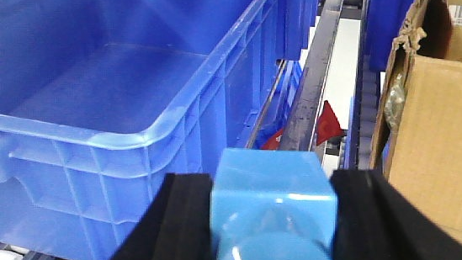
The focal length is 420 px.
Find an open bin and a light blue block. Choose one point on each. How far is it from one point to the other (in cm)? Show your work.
Open bin: pixel (126, 28), depth ≈ 69.1 cm
Light blue block: pixel (269, 208), depth ≈ 9.4 cm
Gap in the image plane ≈ 26.4 cm
Depth gap = 69.1 - 9.4 = 59.7 cm
Straight-line distance = √(gap in the image plane² + depth gap²) = √(26.4² + 59.7²) = 65.3 cm
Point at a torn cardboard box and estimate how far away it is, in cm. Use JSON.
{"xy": [454, 137], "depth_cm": 30.9}
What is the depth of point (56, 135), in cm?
25.2
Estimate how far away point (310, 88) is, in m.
0.577
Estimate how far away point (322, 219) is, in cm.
9.5
